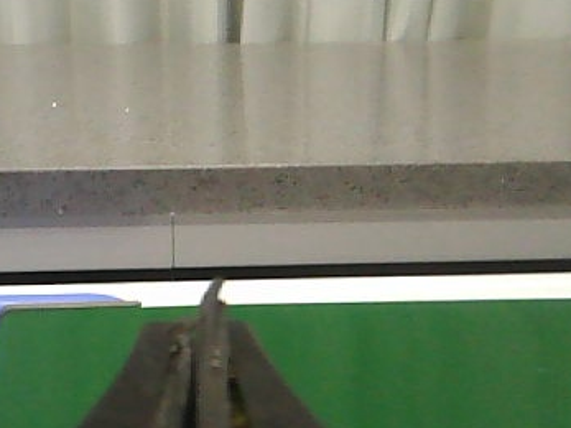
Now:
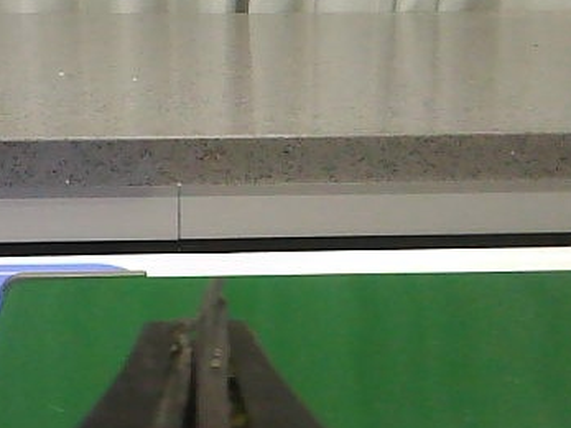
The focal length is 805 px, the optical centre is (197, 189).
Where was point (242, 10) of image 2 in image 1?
[234, 40]
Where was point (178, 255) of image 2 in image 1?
[172, 284]
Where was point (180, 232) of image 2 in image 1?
[174, 261]
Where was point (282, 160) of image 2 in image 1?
[275, 189]
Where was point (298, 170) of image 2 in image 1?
[291, 198]
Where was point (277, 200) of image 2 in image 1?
[270, 228]
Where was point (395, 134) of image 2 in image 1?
[387, 162]
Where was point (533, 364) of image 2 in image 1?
[528, 391]
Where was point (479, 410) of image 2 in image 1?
out of view
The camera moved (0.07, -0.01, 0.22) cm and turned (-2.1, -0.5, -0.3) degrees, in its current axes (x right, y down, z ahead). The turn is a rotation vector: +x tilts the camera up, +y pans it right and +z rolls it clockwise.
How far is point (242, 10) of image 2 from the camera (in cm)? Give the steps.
Match in image 1: (234, 40)
Lens distortion: small
With the camera's turn undone = (234, 40) rotated by (2.1, 0.5, 0.3) degrees = (242, 9)
Disparity in y = 9 − 10 = -1 px, too small to triangulate
Depth ≈ 120.7 cm
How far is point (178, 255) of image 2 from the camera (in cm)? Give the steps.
Match in image 1: (172, 284)
Lens distortion: small
With the camera's turn undone = (172, 284) rotated by (2.1, 0.5, 0.3) degrees = (179, 254)
Disparity in x = 179 − 178 = 1 px, too small to triangulate
Depth ≈ 63.5 cm
